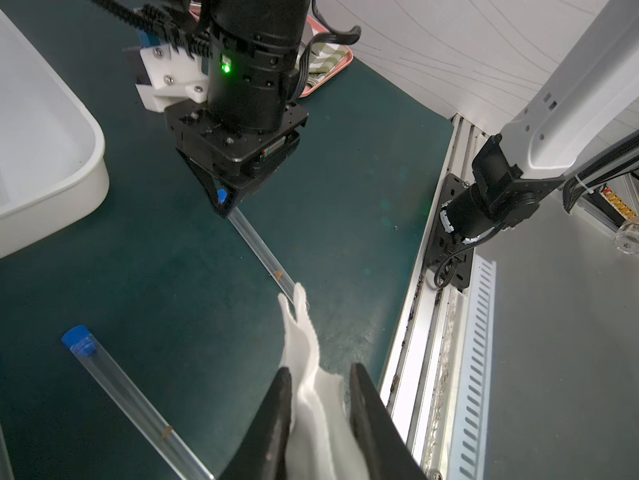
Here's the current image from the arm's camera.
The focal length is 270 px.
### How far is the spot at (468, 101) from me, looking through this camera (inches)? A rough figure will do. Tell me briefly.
The spot at (468, 101) appears at a camera distance of 23 in.

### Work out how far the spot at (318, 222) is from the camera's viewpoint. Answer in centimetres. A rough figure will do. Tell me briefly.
The camera is separated from the spot at (318, 222) by 35 cm.

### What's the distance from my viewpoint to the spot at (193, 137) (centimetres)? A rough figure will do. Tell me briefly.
The distance between the lens and the spot at (193, 137) is 18 cm.

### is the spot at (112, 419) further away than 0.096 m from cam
Yes.

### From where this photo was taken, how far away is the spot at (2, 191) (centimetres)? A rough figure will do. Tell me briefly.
The camera sees the spot at (2, 191) at a depth of 24 cm.

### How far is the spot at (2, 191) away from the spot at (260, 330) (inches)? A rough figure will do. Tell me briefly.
The distance separating the spot at (2, 191) and the spot at (260, 330) is roughly 10 in.

